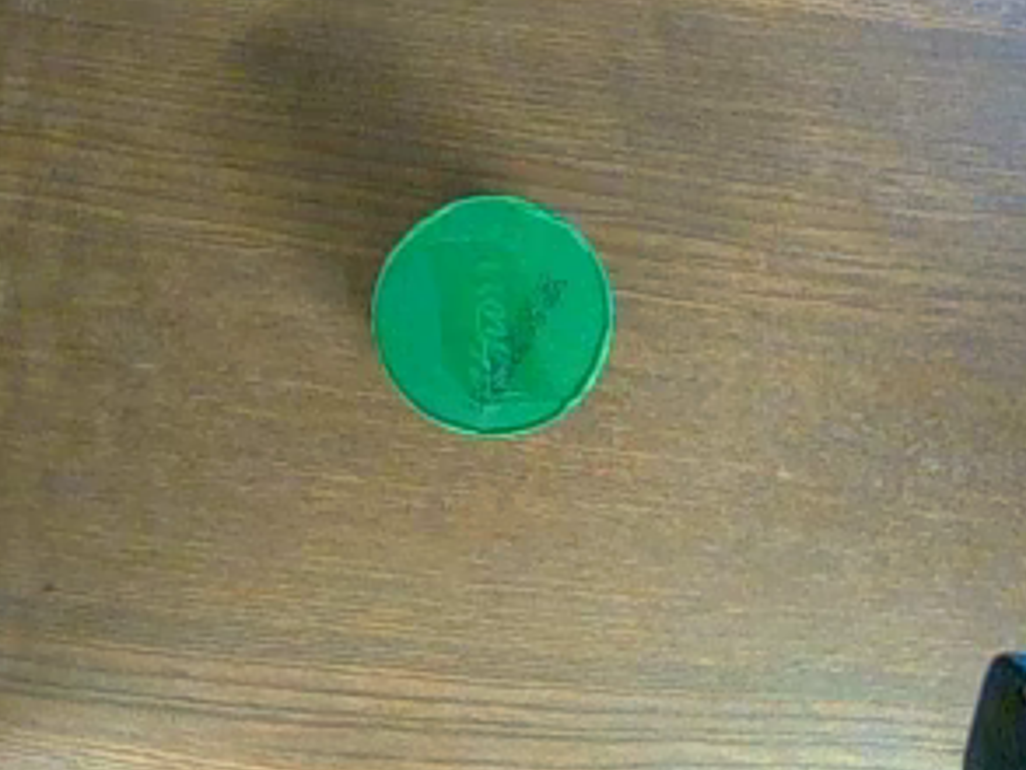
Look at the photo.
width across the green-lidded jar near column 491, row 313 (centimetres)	6.6
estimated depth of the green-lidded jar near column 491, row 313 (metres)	0.311
